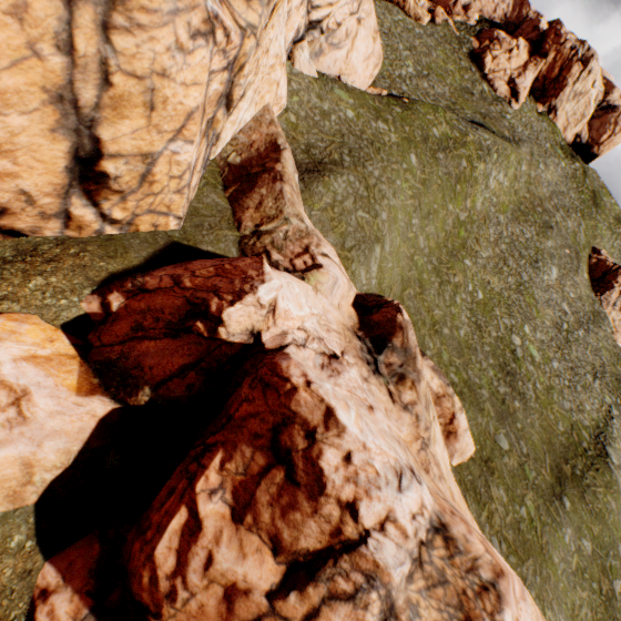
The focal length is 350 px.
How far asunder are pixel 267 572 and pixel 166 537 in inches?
105

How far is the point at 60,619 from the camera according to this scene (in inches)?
333

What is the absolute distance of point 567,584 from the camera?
72.0 feet

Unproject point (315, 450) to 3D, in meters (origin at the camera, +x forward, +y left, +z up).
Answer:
(9.69, -0.13, -3.86)

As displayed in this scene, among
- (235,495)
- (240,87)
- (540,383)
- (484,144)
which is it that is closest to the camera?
(235,495)

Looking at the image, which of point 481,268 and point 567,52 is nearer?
point 481,268

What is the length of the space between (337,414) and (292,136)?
20.8m

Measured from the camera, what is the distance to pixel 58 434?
998 centimetres

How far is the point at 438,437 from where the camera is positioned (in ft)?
66.5

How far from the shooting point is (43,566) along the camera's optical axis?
8.97 metres

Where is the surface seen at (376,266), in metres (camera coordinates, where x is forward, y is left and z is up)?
(24.58, -4.52, 3.01)

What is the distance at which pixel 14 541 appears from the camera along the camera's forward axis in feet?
29.2

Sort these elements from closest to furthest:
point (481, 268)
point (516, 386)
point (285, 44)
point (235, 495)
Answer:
point (235, 495) < point (285, 44) < point (516, 386) < point (481, 268)

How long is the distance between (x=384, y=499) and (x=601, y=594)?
25.2m

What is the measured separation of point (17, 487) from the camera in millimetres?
9205

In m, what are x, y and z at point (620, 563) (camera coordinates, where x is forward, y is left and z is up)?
(25.75, -22.45, -18.38)

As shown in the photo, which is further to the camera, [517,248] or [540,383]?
[517,248]

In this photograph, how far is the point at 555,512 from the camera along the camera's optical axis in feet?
81.3

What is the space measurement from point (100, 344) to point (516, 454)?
27766mm

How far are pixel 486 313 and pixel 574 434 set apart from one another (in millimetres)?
13187

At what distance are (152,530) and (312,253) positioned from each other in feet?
45.8

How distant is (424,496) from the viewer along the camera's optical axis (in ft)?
37.6
